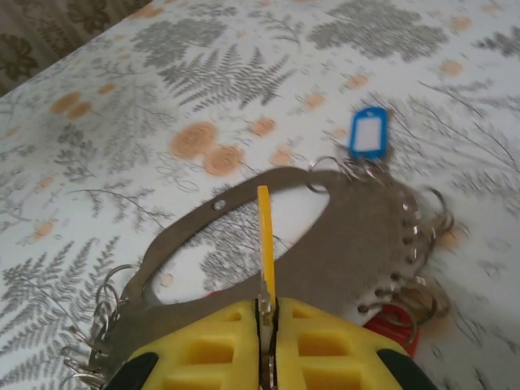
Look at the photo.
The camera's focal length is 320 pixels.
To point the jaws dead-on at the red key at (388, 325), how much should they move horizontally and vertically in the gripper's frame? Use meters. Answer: 0.052 m to the right, 0.033 m down
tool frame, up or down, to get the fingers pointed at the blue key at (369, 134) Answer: up
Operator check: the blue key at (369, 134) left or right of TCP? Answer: right
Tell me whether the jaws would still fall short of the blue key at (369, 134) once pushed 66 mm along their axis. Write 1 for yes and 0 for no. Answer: 1
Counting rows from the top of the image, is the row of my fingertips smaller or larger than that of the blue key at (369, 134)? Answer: larger
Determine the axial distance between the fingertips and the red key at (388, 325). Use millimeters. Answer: 26 mm
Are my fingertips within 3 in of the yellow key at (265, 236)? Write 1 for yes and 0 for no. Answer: 1
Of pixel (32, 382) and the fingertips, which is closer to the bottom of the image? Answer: pixel (32, 382)
